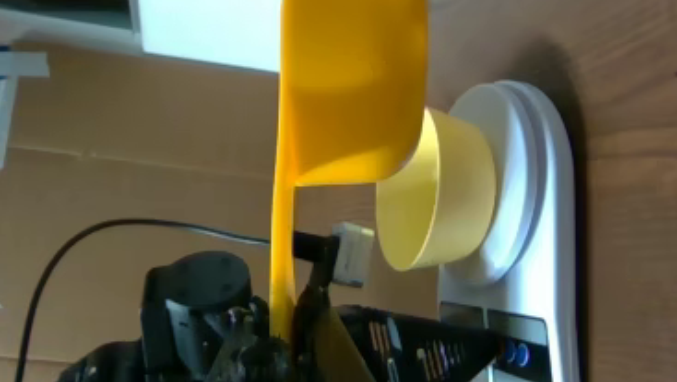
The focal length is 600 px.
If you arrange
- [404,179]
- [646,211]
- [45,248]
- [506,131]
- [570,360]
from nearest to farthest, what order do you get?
[646,211] → [570,360] → [506,131] → [404,179] → [45,248]

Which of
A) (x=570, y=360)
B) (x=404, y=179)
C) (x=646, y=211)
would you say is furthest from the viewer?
(x=404, y=179)

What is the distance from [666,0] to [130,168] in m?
0.990

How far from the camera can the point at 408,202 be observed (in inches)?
18.94

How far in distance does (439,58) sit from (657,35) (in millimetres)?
288

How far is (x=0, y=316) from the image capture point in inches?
41.27

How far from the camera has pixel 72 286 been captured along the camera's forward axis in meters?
1.084

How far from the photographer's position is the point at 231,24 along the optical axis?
101.1 cm

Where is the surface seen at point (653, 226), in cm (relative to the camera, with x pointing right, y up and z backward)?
(15.9, -1.7, -32.8)

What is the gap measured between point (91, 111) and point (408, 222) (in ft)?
2.820

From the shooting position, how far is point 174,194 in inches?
45.20

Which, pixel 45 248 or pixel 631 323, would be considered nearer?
pixel 631 323

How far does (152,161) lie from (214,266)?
81.9cm

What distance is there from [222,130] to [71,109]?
0.983ft

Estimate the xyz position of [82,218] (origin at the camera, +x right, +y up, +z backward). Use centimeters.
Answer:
(-48.8, -5.4, -109.9)

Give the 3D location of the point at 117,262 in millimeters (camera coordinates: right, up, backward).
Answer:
(-419, -136, -1107)

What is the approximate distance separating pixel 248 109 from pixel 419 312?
0.720m

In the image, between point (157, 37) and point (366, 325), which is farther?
point (157, 37)

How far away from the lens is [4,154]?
3.523 ft

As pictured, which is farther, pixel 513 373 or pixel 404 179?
pixel 404 179

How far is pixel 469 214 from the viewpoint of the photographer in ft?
1.283

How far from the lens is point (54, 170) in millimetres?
1094

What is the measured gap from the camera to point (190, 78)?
1.178 m
